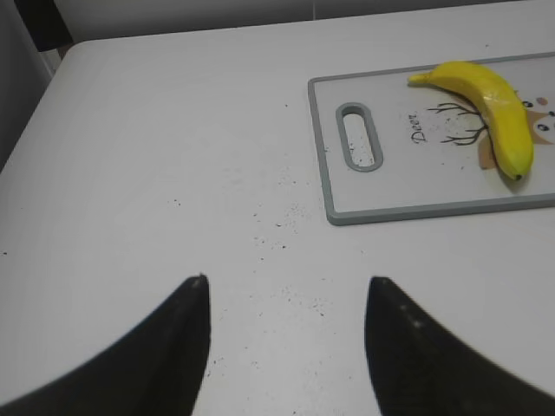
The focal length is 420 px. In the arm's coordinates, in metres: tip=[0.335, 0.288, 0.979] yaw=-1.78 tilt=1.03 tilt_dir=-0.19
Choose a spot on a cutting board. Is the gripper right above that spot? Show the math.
Cutting board: pixel (419, 160)
Where the gripper would land: below the picture
Gap right in the picture ≈ 0.132 m
Gap up in the picture ≈ 0.254 m
Picture right, in the arm's axes = (cos(yaw), sin(yaw)) = (cos(-1.78), sin(-1.78)) = (-0.208, -0.978)
Picture up, in the arm's axes = (-sin(yaw), cos(yaw)) = (0.978, -0.208)
Move = gap right × picture right + gap up × picture up = 0.132 × (-0.208, -0.978) + 0.254 × (0.978, -0.208) = (0.221, -0.182) m
Target = tip + move = (0.335, 0.288) + (0.221, -0.182) = (0.556, 0.106) m
Length of the move = √(0.221² + (-0.182)²) = 0.286 m
Lined up (within 0.02 m)? 0.286 ≥ 0.02, so no
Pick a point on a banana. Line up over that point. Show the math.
Banana: pixel (474, 81)
Where the gripper would land: below the picture
Gap right in the picture ≈ 0.201 m
Gap up in the picture ≈ 0.341 m
Picture right, in the arm's axes = (cos(yaw), sin(yaw)) = (cos(-1.78), sin(-1.78)) = (-0.208, -0.978)
Picture up, in the arm's axes = (-sin(yaw), cos(yaw)) = (0.978, -0.208)
Move = gap right × picture right + gap up × picture up = 0.201 × (-0.208, -0.978) + 0.341 × (0.978, -0.208) = (0.292, -0.268) m
Target = tip + move = (0.335, 0.288) + (0.292, -0.268) = (0.627, 0.020) m
Length of the move = √(0.292² + (-0.268)²) = 0.396 m
Lined up already (within 0.02 m)? 0.396 ≥ 0.02, so no
